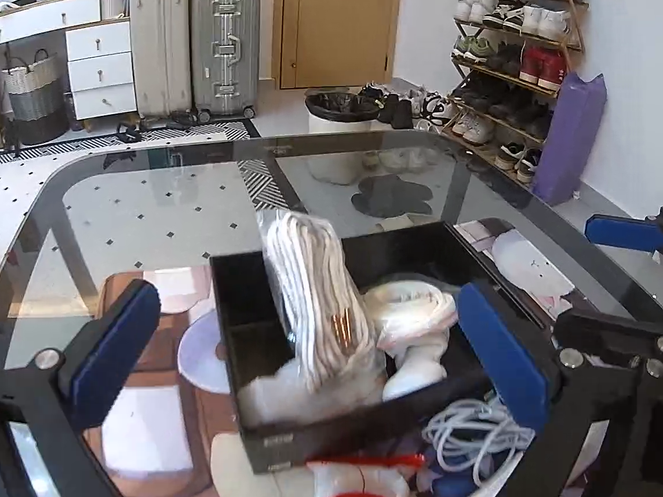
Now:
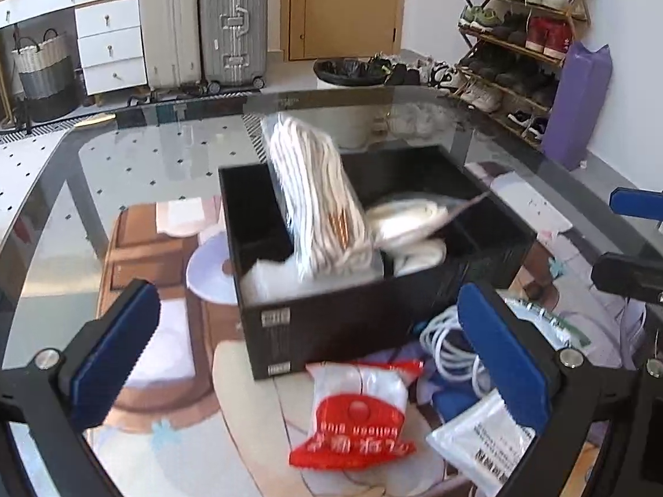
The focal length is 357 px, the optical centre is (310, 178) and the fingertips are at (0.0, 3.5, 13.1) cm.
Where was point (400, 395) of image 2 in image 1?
[401, 491]
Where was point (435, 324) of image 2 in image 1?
[437, 422]
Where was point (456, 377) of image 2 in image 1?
[457, 467]
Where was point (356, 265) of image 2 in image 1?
[358, 369]
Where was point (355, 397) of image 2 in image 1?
[357, 496]
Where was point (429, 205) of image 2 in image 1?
[434, 296]
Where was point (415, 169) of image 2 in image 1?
[418, 247]
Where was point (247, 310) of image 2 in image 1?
[247, 430]
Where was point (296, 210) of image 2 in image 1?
[297, 320]
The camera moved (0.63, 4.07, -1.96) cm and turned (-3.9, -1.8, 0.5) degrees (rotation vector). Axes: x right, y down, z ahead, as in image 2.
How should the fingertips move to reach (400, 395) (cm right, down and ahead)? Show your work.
In image 1: (401, 491)
Lens distortion: too large to triangulate
Depth ≈ 15.5 cm
Right of the camera ≈ 4.6 cm
Down from the camera ≈ 11.2 cm
Offset = (right, down, depth) - fingertips = (4.6, 11.2, 15.5) - (0.0, 3.5, 13.1) = (4.6, 7.7, 2.4) cm
Between the fingers? no
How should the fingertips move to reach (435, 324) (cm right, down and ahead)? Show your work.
In image 1: (437, 422)
Lens distortion: too large to triangulate
Depth ≈ 18.0 cm
Right of the camera ≈ 7.0 cm
Down from the camera ≈ 8.2 cm
Offset = (right, down, depth) - fingertips = (7.0, 8.2, 18.0) - (0.0, 3.5, 13.1) = (7.0, 4.7, 4.9) cm
Between the fingers? no
